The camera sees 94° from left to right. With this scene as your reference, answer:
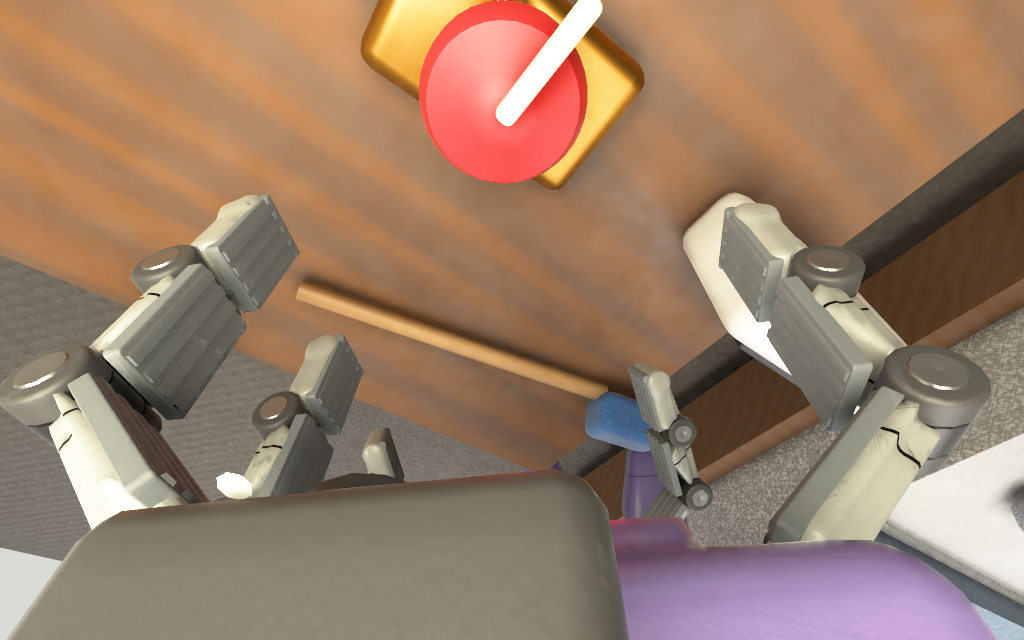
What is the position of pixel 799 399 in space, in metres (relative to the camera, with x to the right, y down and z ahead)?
(0.725, 0.200, 1.207)

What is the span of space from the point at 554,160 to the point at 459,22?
0.06m

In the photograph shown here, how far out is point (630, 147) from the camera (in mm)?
290

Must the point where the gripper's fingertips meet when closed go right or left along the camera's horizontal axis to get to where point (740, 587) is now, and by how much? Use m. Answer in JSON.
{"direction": "right", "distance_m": 0.018}

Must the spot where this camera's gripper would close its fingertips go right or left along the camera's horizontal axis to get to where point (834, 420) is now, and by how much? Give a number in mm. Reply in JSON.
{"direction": "right", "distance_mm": 66}

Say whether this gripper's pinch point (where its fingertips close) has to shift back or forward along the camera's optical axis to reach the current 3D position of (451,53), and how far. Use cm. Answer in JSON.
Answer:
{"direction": "forward", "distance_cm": 2.1}

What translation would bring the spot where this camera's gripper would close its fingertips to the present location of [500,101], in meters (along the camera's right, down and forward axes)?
(-0.004, -0.063, 0.023)

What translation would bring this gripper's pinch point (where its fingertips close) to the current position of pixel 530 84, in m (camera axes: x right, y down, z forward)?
(0.006, -0.065, 0.014)

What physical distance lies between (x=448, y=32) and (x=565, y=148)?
61mm

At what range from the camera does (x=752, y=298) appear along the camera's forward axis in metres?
0.13

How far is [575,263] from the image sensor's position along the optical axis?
0.34m

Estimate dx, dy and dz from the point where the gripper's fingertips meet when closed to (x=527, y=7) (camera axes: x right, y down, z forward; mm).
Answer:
(5, -96, 20)

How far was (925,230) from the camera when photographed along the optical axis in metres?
1.20

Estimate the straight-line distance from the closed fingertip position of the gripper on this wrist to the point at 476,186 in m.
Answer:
0.17

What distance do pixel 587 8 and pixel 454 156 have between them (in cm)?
7.3

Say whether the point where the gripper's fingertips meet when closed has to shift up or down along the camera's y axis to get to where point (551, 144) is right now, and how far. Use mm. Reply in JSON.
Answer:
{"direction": "up", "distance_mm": 54}

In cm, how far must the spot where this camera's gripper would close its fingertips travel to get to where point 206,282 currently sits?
8.3

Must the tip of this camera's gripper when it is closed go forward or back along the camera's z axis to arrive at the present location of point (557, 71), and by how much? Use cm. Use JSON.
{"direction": "forward", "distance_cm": 2.4}

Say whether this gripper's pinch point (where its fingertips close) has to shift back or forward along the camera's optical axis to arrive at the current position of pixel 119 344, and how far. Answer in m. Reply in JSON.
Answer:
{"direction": "back", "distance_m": 0.065}

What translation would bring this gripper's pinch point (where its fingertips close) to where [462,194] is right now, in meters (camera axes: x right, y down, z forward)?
(-0.032, -0.064, 0.156)
